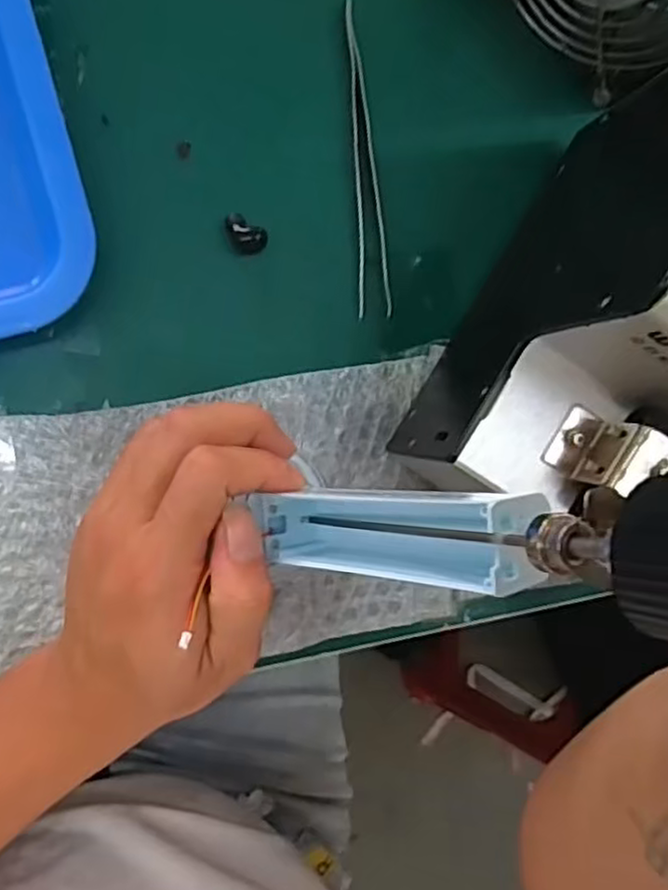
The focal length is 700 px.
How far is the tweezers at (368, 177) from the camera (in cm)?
32.0
